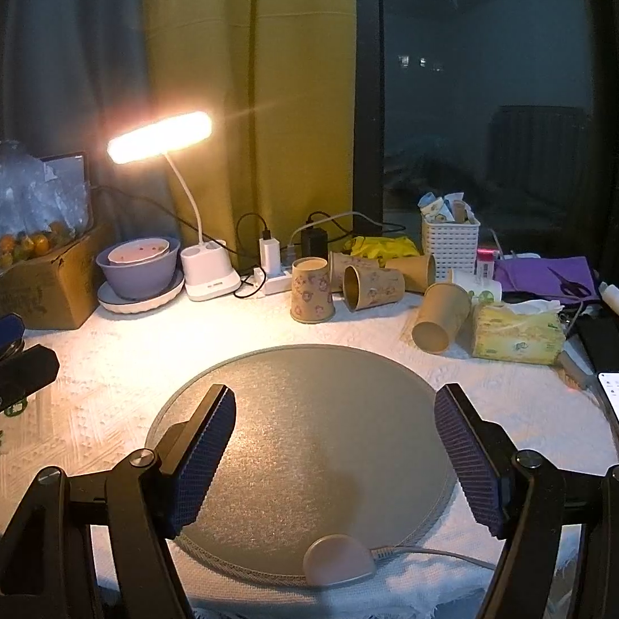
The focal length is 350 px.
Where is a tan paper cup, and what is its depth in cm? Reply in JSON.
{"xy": [440, 317], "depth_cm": 42.3}
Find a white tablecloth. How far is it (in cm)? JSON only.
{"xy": [113, 378], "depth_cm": 38.3}
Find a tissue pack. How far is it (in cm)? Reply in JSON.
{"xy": [518, 334], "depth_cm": 39.2}
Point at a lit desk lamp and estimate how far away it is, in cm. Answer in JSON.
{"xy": [161, 136], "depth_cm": 40.7}
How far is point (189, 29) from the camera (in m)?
0.411
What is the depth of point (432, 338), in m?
0.432
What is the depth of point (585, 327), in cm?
40.9
